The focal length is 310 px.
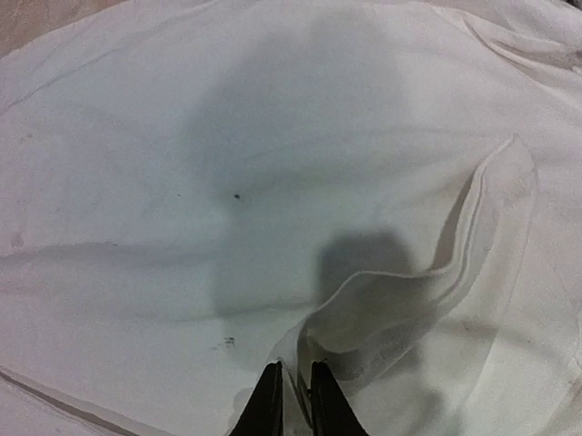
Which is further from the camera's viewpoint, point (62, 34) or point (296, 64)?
point (62, 34)

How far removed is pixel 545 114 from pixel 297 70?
0.139 meters

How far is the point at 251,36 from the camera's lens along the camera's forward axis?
14.3 centimetres

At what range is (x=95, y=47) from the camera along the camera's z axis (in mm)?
154

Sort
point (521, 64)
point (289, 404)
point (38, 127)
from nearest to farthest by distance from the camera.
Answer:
1. point (289, 404)
2. point (521, 64)
3. point (38, 127)

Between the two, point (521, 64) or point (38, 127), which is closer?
point (521, 64)

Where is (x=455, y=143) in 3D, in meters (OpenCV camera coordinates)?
(0.076, -0.034, 0.129)

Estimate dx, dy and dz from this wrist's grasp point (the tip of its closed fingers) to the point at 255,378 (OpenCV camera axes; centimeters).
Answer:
(-1.8, 2.0, 3.3)

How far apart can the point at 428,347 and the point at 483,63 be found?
5.78 inches

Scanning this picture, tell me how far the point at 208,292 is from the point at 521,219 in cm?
15.2

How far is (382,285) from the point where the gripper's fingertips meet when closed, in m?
0.052

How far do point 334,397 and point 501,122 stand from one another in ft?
0.479

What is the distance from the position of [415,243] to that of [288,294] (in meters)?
0.059

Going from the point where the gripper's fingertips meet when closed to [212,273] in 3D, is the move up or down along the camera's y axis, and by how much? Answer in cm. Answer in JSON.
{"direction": "up", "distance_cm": 2.8}

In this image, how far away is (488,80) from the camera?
0.130m

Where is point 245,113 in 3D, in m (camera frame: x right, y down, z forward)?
(-0.022, -0.048, 0.139)

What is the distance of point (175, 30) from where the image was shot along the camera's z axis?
0.148m

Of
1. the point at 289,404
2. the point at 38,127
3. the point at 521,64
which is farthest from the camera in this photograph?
the point at 38,127

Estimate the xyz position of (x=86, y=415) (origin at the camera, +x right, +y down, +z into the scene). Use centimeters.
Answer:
(-12.3, 11.9, 13.1)

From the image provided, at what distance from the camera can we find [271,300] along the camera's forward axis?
0.129 metres

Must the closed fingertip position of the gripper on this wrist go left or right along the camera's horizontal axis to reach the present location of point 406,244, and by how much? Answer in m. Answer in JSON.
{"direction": "right", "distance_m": 0.048}

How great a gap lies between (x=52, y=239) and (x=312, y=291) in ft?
0.490

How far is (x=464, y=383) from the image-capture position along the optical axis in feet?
0.378

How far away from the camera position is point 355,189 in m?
0.131

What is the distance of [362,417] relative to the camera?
11.8 centimetres

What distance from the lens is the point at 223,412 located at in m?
0.125
